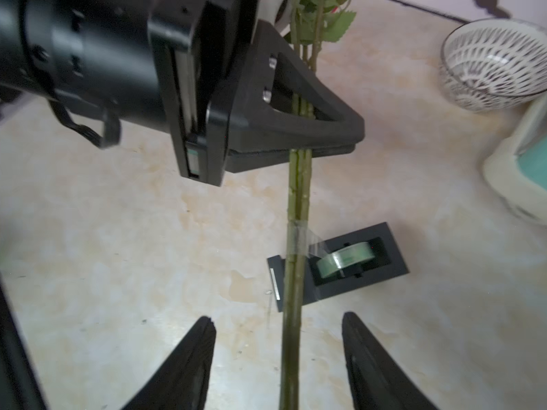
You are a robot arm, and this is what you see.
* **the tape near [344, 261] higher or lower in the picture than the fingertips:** higher
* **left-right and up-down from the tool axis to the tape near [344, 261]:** right 5.3 cm and down 3.8 cm
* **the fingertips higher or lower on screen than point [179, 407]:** higher
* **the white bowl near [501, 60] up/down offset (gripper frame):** up 10.3 cm
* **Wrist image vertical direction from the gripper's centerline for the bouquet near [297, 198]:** up
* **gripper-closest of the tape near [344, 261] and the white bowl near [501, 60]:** the tape
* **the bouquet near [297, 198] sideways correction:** right 1.0 cm
